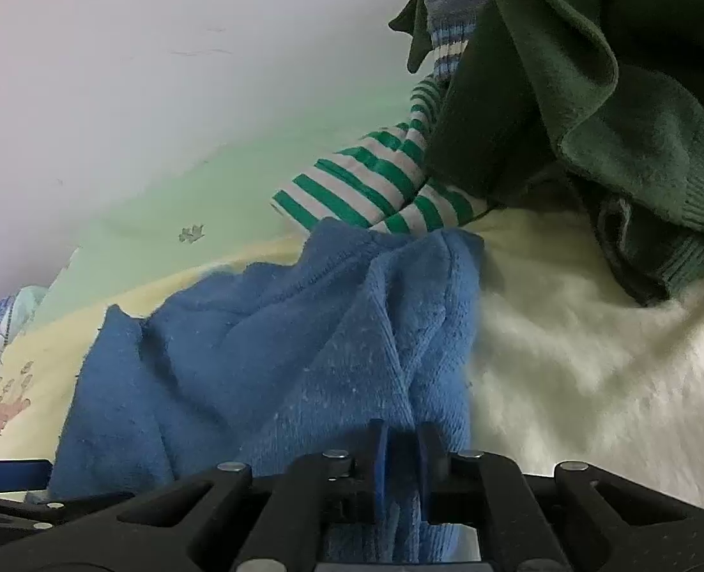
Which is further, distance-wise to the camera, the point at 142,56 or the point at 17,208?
the point at 17,208

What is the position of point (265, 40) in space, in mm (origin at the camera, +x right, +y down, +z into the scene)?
(-92, -248, 430)

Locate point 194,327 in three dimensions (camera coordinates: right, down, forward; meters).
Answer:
(-0.093, 0.024, 0.269)

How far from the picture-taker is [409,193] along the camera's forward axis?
10.63 inches

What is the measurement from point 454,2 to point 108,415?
0.314 m

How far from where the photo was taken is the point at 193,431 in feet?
0.691

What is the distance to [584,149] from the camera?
17.0 cm

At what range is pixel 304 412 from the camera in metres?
0.173

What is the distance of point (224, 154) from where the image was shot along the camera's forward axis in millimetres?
511

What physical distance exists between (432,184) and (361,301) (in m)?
0.101

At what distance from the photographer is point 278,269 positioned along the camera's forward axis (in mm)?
288

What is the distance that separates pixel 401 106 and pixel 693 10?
11.56 inches

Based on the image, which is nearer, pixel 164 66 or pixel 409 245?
pixel 409 245

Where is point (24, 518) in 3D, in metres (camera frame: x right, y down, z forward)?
(-0.131, 0.085, 0.135)

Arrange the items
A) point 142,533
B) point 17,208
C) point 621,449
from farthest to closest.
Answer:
point 17,208
point 621,449
point 142,533

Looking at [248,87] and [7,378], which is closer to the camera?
[7,378]

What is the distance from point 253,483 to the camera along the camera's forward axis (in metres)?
0.088

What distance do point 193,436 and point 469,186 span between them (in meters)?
0.189

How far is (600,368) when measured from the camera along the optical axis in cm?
16.0

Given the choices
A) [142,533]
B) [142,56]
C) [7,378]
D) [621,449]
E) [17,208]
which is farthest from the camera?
[17,208]

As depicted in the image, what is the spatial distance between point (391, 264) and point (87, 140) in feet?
1.618

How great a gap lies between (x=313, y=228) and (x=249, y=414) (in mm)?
120

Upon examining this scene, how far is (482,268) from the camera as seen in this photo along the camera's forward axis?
0.225 m
